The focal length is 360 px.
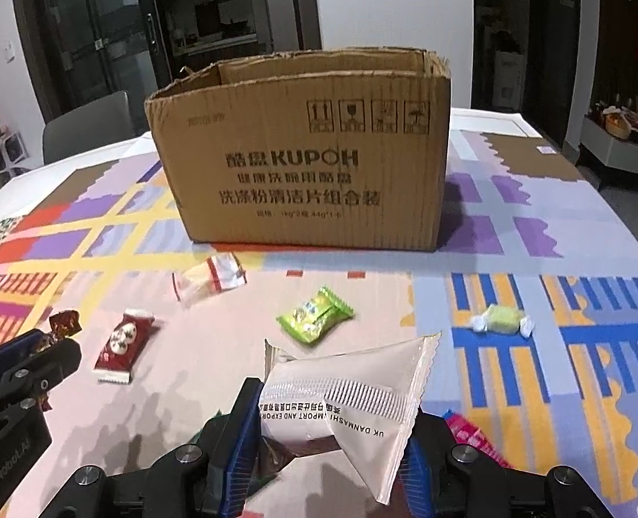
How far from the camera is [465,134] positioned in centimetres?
50.9

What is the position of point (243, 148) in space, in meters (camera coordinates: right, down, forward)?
(-0.057, -0.085, 0.257)

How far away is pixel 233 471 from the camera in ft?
0.21

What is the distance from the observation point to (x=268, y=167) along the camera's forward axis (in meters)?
0.27

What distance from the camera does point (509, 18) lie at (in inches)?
101.63

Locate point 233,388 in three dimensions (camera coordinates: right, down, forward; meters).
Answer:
(-0.056, 0.083, 0.214)

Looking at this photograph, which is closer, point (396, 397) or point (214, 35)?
point (396, 397)

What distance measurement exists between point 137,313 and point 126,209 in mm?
241

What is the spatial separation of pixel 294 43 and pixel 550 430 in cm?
155.5

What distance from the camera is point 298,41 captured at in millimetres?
1277

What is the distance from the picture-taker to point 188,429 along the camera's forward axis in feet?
0.63

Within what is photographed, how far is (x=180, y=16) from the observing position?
296.3 centimetres

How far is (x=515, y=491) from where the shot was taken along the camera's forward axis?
5.6 cm

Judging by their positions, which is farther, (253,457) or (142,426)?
(142,426)

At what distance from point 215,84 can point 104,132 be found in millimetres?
688

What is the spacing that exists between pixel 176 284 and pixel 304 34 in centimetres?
128.3

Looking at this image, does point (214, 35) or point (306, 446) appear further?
point (214, 35)

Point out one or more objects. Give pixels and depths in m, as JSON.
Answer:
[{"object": "pale twist-wrapped sweet", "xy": [501, 321], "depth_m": 0.220}, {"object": "white snack packet", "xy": [349, 390], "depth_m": 0.089}, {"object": "green candy", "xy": [314, 318], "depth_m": 0.237}, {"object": "pink packet", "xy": [470, 433], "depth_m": 0.149}, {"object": "red-and-white candy bar", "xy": [125, 338], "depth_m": 0.231}]
